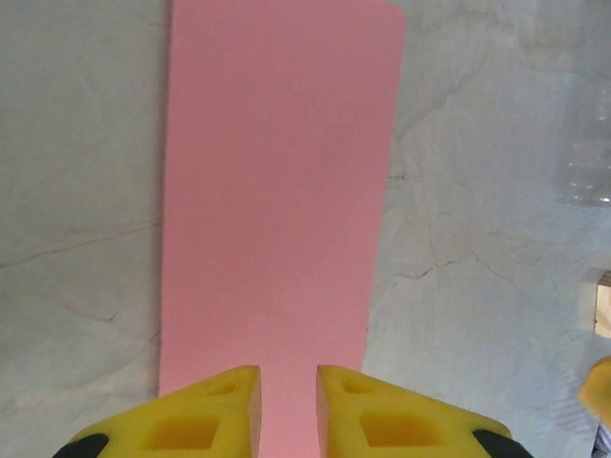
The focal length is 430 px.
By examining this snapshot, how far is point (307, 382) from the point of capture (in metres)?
0.17

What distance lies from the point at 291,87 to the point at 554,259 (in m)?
0.28

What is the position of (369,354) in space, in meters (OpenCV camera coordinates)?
(0.029, 0.057, 0.197)

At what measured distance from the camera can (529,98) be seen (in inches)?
9.97

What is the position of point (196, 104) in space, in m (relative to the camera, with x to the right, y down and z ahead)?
(-0.031, -0.035, 0.120)

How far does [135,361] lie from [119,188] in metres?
0.05

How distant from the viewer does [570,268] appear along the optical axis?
35.6 cm

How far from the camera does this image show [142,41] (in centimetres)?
10.7

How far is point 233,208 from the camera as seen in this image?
135 mm

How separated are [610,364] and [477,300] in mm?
107

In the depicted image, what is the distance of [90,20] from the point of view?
98mm

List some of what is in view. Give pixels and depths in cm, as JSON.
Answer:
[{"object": "paper", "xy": [275, 182], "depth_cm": 14.4}, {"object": "small wooden block", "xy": [609, 302], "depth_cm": 41.6}]

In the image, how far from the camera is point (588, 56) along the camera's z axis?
0.30m

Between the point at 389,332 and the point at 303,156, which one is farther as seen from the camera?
the point at 389,332

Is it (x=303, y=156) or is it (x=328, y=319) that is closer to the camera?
(x=303, y=156)

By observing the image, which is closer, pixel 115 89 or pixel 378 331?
pixel 115 89

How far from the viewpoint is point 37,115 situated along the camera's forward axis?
0.10m

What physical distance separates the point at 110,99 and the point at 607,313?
0.48m
